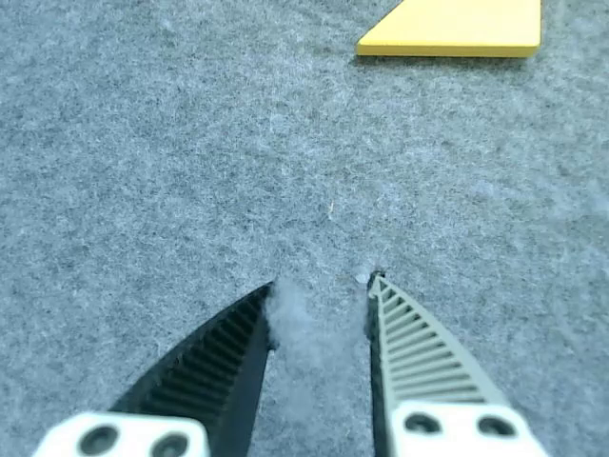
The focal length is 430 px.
> How far is the spot at pixel (477,242) away from the spot at pixel (27,278) (centimeters)? No need to be exact.
18 centimetres
> Which is further into the scene, the spot at pixel (123,61) or the spot at pixel (254,319)?
The spot at pixel (123,61)
> What's the length of the vector from the spot at pixel (557,344) to the spot at pixel (254,319) (centimeters)? No need to be exact.
11 centimetres
> Order the spot at pixel (557,344) and the spot at pixel (27,278) by distance to the camera: which is closest?
The spot at pixel (557,344)
> Distance of the spot at pixel (560,138) from camera < 30 centimetres?
Yes
> From the camera, how far is the spot at pixel (477,242) (centimeters)? No need to be exact.
16 centimetres
> For this image, determine the depth of the spot at pixel (579,307). (Unit: centimeters) No need to be exact.
16 centimetres
> Kindly provide the distance between the spot at pixel (579,307) and the spot at pixel (123,61). (Unit: centimeters) No need to be exact.
21 centimetres
